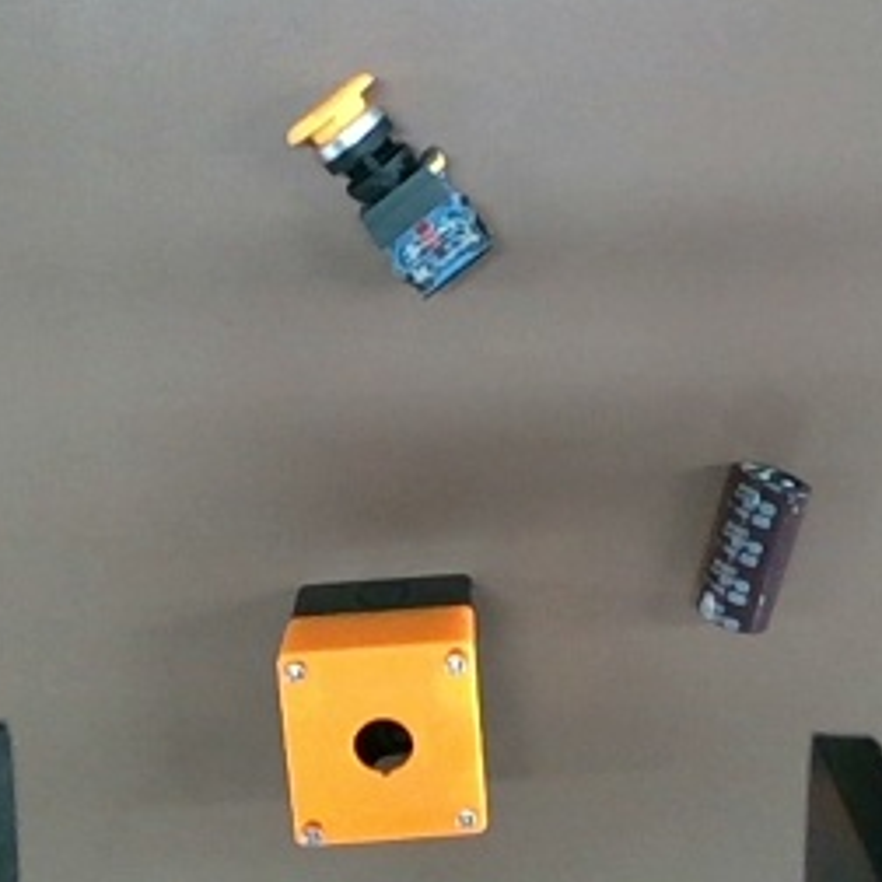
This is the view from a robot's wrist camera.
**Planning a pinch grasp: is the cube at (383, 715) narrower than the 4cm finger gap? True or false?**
False.

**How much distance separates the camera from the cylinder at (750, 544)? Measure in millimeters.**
527mm.

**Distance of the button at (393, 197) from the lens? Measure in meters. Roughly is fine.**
0.49m.

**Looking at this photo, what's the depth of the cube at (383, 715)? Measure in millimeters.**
494mm.

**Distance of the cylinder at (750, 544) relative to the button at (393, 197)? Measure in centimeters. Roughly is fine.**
19cm.

